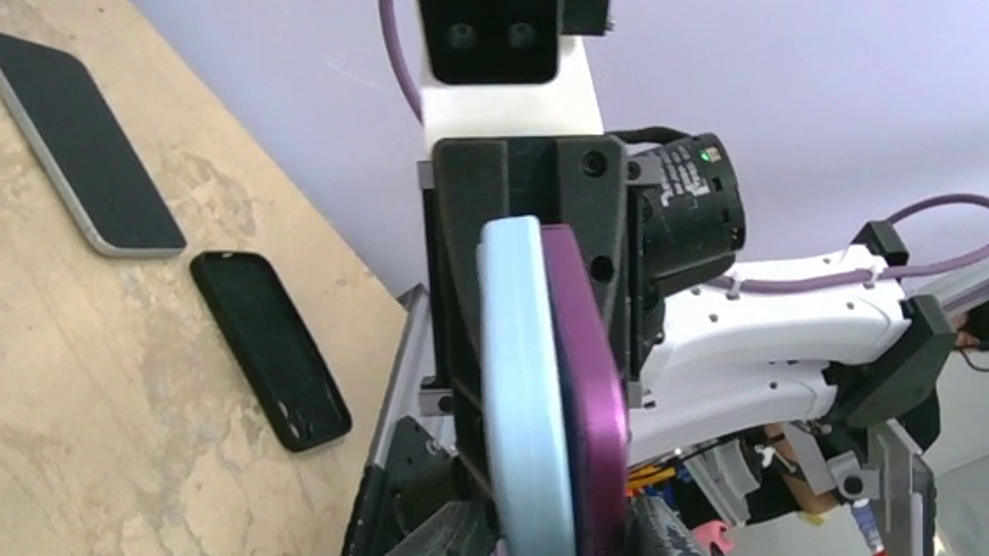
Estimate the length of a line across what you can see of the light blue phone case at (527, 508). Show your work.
Real size ≈ 1.2 cm
Edge pixels: (499, 512), (572, 504)
Size in pixels = √((572 - 499)² + (512 - 504)²) = 73 px
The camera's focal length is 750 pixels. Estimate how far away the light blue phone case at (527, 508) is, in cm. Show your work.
Depth = focal length × real size / size in pixels = 750 × 1.2 / 73 = 12.3 cm
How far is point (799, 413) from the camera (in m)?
0.521
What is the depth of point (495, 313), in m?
0.128
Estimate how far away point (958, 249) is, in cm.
79.7
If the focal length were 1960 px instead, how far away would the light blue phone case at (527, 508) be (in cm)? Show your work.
Depth = focal length × real size / size in pixels = 1960 × 1.2 / 73 = 32.2 cm
